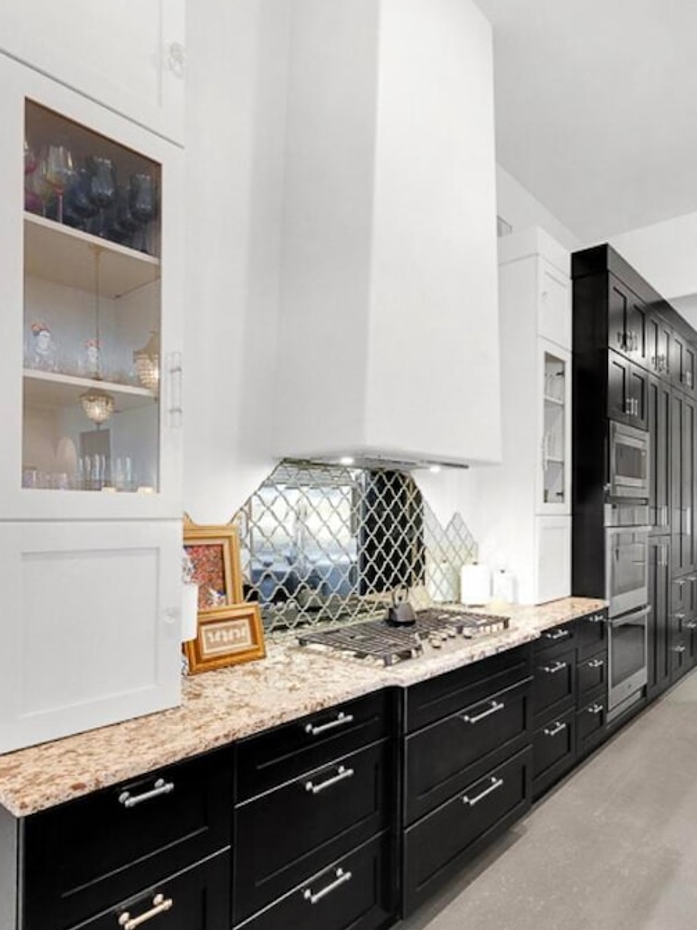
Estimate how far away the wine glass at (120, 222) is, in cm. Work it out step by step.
Opposite edges: (122, 197), (119, 245)
Actual size ≈ 12.0 cm
Size in pixels = √((122 − 119)² + (245 − 197)²) = 48 px
Focal length ≈ 620 px
Depth = focal length × actual size / size in pixels = 620 × 12.0 / 48 = 155.0 cm
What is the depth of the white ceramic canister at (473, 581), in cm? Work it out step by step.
Opposite edges: (475, 562), (475, 606)
Actual size ≈ 22.6 cm
Size in pixels = 606 − 562 = 44 px
Depth = focal length × actual size / size in pixels = 620 × 22.6 / 44 = 318.5 cm
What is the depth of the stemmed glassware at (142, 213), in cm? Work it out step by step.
Opposite edges: (143, 172), (143, 253)
Actual size ≈ 20.5 cm
Size in pixels = 253 − 172 = 81 px
Depth = focal length × actual size / size in pixels = 620 × 20.5 / 81 = 156.9 cm
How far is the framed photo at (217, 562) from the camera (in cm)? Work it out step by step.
Opposite edges: (192, 519), (202, 610)
Actual size ≈ 30.4 cm
Size in pixels = √((202 − 192)² + (610 − 519)²) = 92 px
Depth = focal length × actual size / size in pixels = 620 × 30.4 / 92 = 204.9 cm
